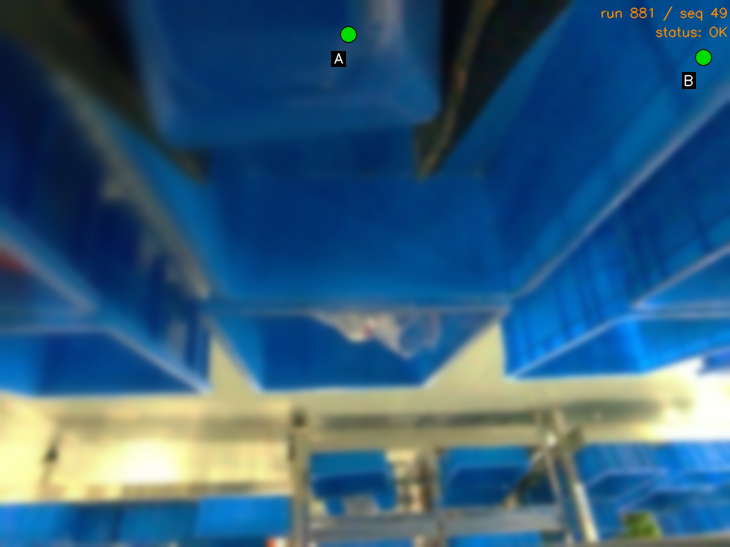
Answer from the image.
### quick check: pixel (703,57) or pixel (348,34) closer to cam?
pixel (348,34)

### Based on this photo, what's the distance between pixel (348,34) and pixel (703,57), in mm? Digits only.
261

